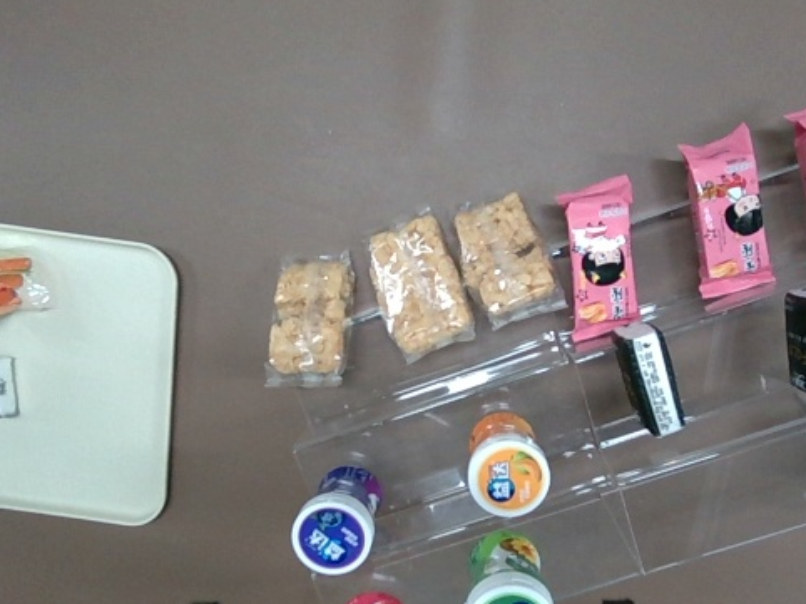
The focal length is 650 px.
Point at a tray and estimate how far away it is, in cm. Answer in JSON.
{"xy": [81, 452], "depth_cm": 60.6}
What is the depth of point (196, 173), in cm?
55.9
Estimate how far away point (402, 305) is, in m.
0.542
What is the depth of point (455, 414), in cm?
59.2
